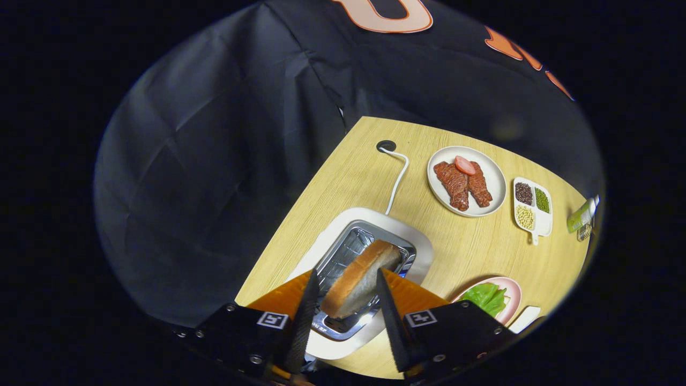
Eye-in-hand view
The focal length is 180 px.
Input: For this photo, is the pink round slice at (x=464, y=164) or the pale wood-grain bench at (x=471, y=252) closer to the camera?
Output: It's the pale wood-grain bench.
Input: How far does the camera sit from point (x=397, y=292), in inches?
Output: Maybe 3.8 in.
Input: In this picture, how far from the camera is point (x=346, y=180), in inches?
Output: I'd estimate 18.0 in.
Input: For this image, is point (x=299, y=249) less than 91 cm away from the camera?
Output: Yes.
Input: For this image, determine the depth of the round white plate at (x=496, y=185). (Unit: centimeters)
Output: Maybe 31.2 cm.
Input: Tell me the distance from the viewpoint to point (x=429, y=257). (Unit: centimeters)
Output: The depth is 15.6 cm.
